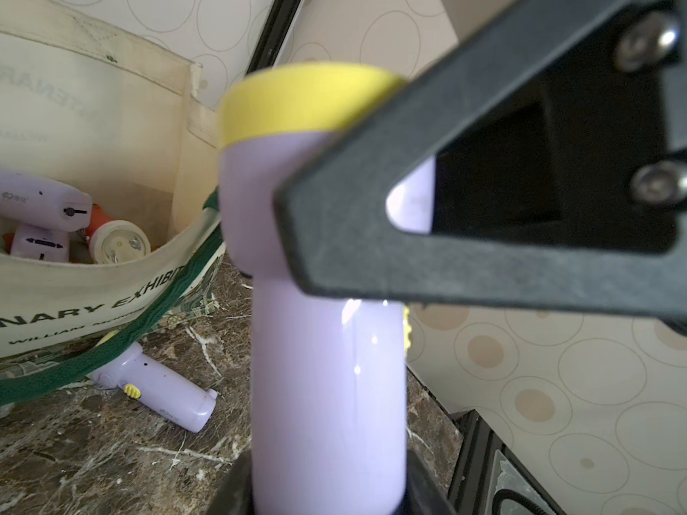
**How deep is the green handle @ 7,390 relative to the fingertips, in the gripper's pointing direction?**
around 83 millimetres

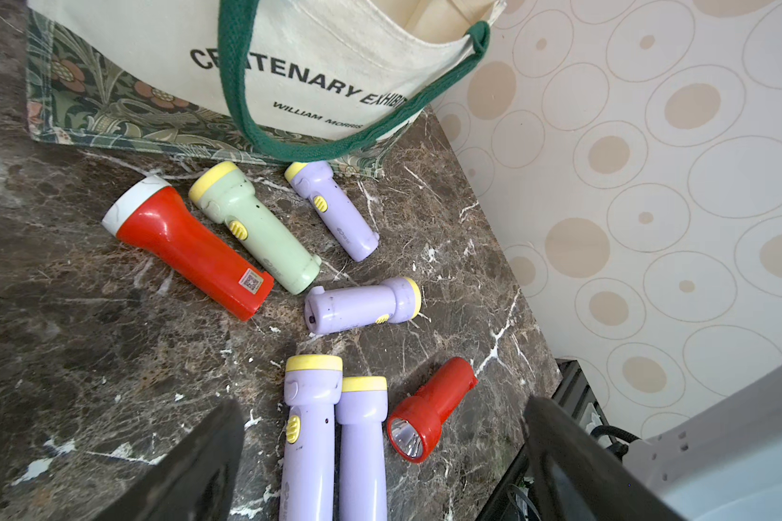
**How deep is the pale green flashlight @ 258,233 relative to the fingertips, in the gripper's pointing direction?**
around 179 millimetres

